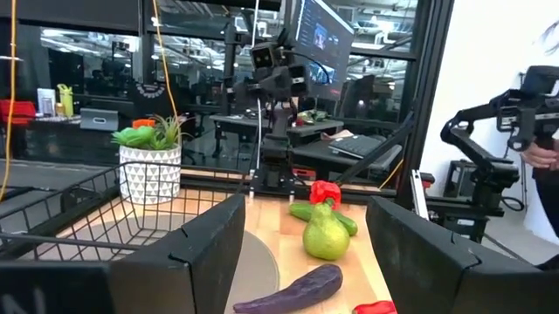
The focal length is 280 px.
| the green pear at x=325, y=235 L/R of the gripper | right |
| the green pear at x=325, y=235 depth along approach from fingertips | 32 centimeters |
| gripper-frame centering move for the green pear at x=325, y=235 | right 6 centimeters and down 24 centimeters |
